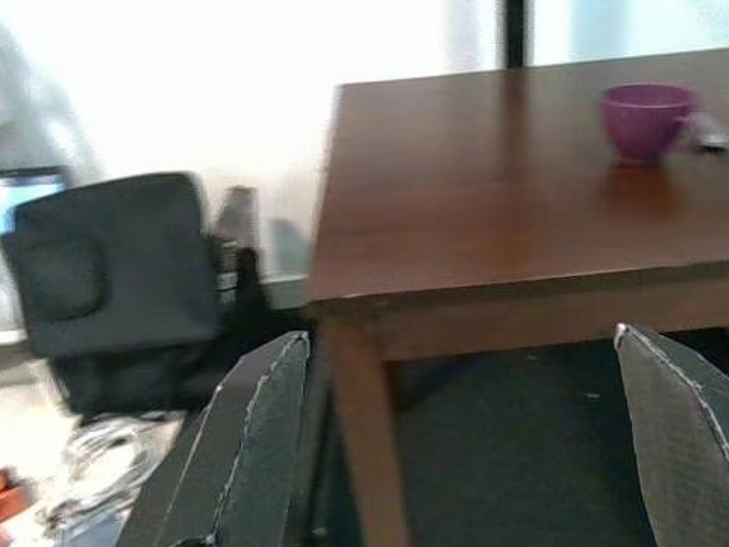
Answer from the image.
Relative to the camera, pixel (359,264) sits at a depth of 48.1 centimeters.
Pixel (491,105) appears at a camera distance of 81.2 centimeters.
Seen from the camera, pixel (379,250) lies at a depth of 49.6 centimeters.
Along the optical axis, pixel (8,32) is offset behind pixel (532,302) by 81.1 centimeters.
